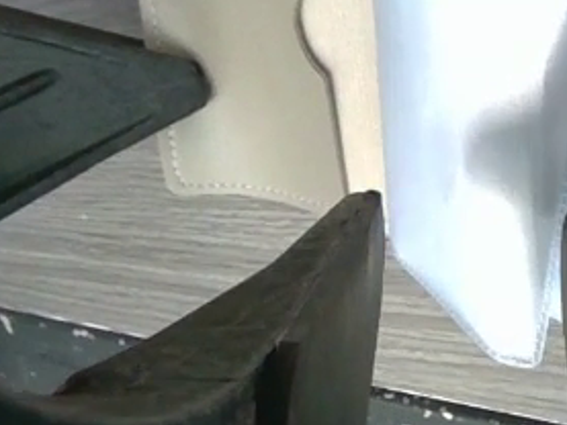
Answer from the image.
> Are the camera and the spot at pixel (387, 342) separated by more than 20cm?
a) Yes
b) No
a
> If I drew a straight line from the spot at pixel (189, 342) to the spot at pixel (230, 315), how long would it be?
0.8cm
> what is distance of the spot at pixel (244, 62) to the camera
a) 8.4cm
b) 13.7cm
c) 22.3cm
c
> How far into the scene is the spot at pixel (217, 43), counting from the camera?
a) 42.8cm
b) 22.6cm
b
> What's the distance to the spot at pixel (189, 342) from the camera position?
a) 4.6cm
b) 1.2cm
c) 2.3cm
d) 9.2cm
d
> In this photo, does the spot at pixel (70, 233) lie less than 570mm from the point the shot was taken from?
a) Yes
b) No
a
